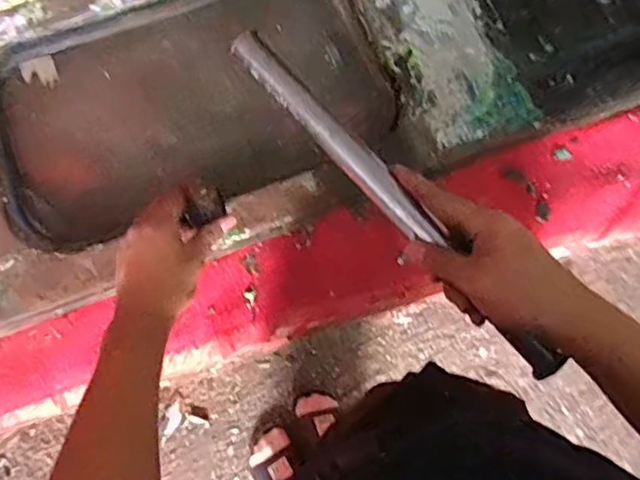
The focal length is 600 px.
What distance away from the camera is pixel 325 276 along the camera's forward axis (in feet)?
2.37

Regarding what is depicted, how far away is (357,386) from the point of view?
1.34 m

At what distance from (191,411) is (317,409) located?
26.7cm

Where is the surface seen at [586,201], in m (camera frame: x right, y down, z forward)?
(0.326, -0.051, 0.782)

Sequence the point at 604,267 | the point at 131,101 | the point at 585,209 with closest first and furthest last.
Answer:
the point at 131,101, the point at 585,209, the point at 604,267

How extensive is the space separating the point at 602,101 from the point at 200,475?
40.08 inches

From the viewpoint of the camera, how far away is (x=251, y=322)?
0.70m

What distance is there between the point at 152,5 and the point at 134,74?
0.09 meters

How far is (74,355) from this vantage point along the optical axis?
2.159 feet

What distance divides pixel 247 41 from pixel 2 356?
1.450 ft

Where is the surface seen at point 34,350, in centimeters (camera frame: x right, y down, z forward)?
(-31.4, 12.0, 64.2)

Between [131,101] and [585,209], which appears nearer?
[131,101]

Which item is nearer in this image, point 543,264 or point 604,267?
point 543,264

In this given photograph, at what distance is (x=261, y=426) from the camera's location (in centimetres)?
130.6

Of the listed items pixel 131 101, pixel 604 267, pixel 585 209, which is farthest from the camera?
pixel 604 267

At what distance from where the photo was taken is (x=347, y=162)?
18.12 inches

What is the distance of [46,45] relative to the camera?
655mm

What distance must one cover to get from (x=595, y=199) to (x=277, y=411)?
2.635 ft

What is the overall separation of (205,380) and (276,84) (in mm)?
971

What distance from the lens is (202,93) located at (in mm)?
696

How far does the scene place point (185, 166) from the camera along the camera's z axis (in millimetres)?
666

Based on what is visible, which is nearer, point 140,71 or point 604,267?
point 140,71

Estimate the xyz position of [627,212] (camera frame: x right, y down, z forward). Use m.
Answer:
(0.375, -0.038, 0.782)
